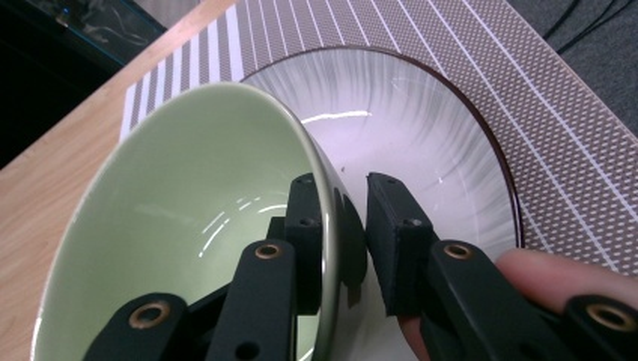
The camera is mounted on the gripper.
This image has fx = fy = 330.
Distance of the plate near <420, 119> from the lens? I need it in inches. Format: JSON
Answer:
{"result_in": 5.2}
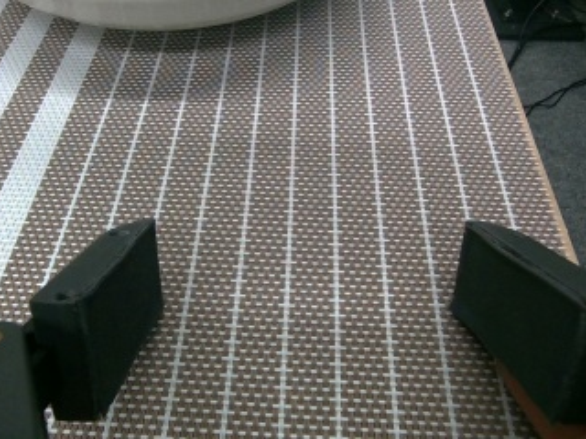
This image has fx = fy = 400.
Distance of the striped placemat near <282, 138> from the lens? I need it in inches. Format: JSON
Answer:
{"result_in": 5.1}
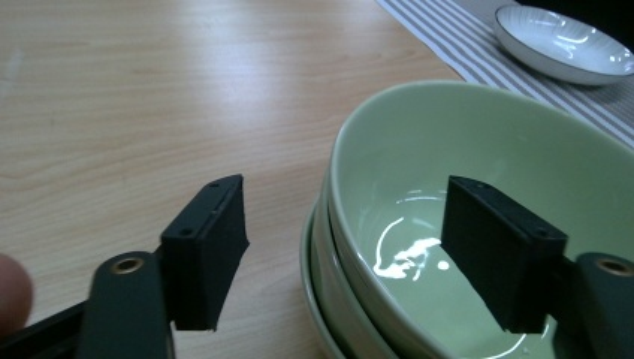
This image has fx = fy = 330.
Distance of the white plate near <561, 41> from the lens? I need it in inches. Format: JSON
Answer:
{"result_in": 18.5}
